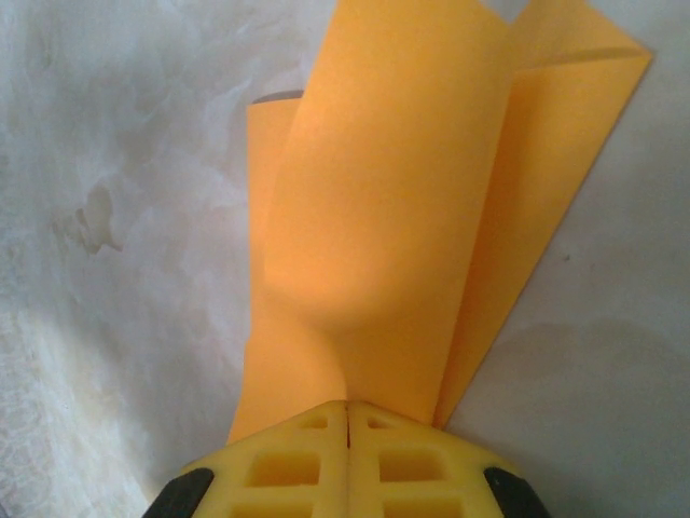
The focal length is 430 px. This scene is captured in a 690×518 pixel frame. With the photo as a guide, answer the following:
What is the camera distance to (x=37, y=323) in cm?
25.4

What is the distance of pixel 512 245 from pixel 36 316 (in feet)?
0.94

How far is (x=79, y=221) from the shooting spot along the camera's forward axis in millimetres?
185

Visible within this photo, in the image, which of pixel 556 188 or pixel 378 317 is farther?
pixel 378 317

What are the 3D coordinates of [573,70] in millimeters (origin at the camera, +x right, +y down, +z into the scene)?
(31, -26, 57)

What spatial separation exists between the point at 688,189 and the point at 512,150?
22 millimetres

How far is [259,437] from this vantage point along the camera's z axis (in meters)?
0.07

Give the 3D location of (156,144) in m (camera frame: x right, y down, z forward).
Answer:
(-0.060, -0.038, 0.133)

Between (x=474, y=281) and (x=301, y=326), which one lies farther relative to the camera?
(x=301, y=326)

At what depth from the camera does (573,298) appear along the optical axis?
0.06m

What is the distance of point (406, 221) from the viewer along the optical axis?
75 mm

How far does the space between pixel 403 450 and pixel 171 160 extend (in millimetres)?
106

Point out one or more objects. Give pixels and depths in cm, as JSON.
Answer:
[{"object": "paper", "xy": [388, 216], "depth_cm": 7.7}]

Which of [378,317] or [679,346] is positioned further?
[378,317]

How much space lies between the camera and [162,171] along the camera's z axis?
0.13 meters

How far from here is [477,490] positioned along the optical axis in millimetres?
58

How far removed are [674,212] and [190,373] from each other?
0.13 m

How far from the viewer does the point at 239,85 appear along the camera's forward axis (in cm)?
10.4
